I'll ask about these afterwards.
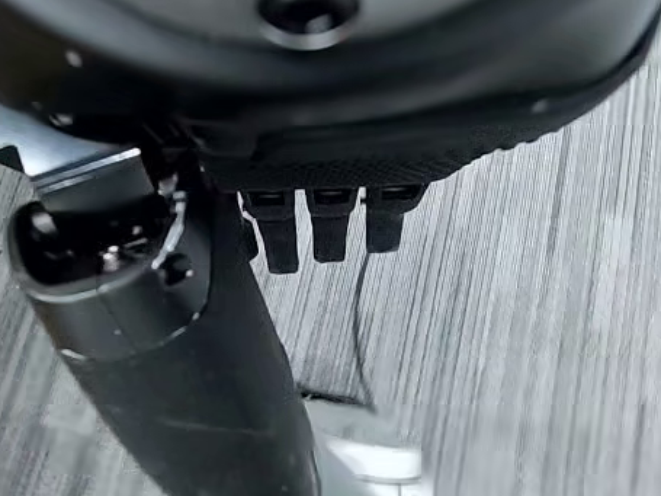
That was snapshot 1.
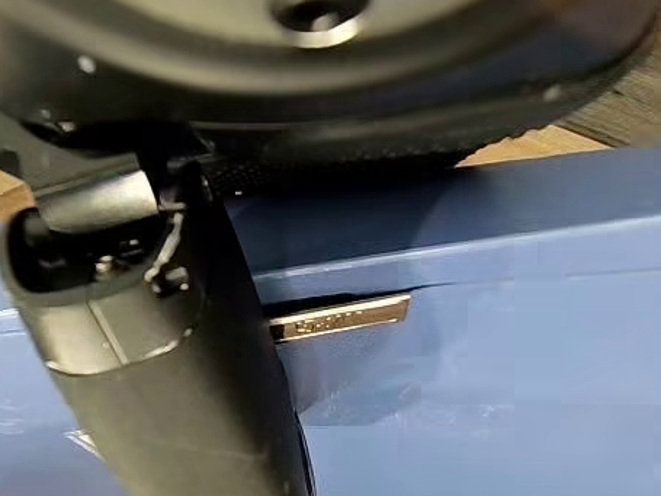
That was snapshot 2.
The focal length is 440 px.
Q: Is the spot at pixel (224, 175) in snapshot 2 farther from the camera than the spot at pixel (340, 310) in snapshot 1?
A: No
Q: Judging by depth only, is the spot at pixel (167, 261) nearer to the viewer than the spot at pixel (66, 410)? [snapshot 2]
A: Yes
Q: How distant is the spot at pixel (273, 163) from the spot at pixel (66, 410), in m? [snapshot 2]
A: 0.096 m
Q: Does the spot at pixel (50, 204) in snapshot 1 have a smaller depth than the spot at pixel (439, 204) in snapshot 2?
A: Yes
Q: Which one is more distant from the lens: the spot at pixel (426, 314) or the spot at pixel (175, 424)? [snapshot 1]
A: The spot at pixel (426, 314)
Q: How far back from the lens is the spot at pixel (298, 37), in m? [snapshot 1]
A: 0.051 m
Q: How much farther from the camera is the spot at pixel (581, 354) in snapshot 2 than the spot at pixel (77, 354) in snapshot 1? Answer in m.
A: 0.041 m
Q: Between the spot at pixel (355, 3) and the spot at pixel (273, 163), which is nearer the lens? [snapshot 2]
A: The spot at pixel (355, 3)
